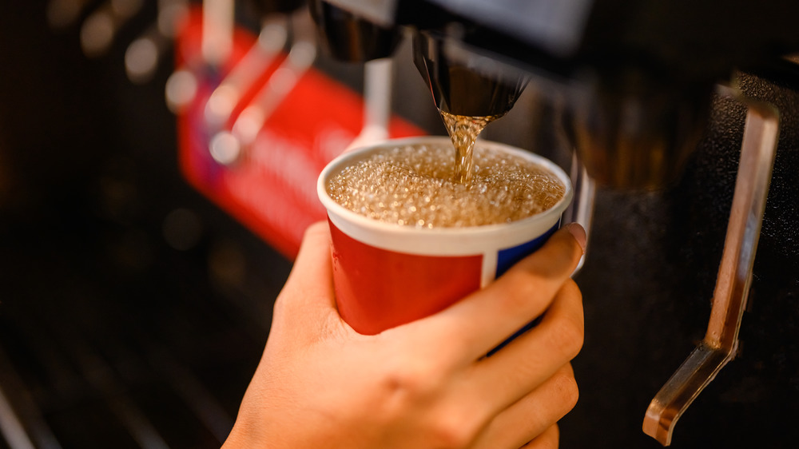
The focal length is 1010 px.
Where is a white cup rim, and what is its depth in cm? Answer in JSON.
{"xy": [436, 232], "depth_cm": 34.1}
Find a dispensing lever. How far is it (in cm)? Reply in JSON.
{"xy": [727, 275], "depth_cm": 36.4}
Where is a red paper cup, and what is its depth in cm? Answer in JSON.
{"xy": [422, 256], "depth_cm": 35.0}
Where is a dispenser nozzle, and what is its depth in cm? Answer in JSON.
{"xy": [463, 80], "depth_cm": 35.3}
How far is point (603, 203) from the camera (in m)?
0.474
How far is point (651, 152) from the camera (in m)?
0.306
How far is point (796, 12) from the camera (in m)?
0.297
